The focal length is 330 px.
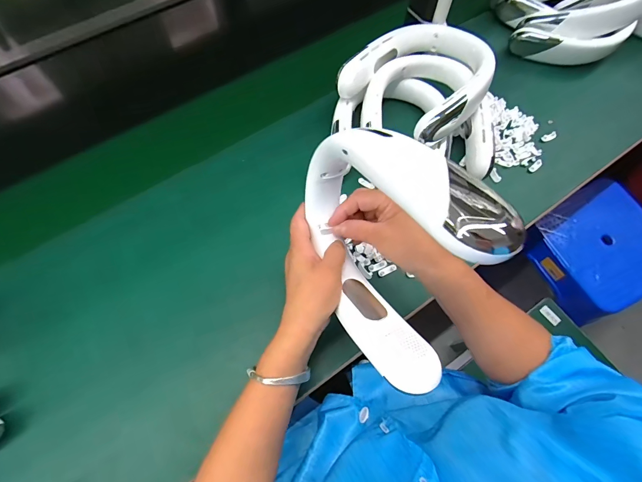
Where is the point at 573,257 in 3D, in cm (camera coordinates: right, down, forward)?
(62.9, 4.0, 83.1)

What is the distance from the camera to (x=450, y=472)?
0.249 metres

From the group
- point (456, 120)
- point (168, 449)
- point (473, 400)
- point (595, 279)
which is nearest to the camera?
point (473, 400)

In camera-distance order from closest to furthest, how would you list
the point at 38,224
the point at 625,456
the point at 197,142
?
the point at 625,456
the point at 38,224
the point at 197,142

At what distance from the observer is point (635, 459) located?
19.4 centimetres

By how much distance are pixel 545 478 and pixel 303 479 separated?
0.929ft

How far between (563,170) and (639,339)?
4.008 feet

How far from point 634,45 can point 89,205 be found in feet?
3.430

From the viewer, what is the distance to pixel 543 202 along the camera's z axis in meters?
0.553

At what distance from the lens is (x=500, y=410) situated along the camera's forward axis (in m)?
0.291

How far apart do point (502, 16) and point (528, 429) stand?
76.6 centimetres

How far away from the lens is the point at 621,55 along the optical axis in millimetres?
638

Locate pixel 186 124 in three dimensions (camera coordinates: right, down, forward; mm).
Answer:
(-261, -225, 646)

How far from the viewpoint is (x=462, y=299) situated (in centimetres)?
35.2

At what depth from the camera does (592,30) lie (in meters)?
0.647

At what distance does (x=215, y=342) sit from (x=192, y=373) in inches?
1.82

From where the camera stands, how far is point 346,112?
0.534 metres

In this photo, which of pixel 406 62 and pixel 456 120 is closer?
pixel 456 120

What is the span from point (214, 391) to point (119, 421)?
115 mm

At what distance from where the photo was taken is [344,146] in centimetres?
25.6

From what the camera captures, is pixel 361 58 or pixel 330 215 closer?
pixel 330 215

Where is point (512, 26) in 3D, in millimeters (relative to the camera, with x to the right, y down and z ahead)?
(382, -428, 664)

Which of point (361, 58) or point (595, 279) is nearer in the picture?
point (361, 58)
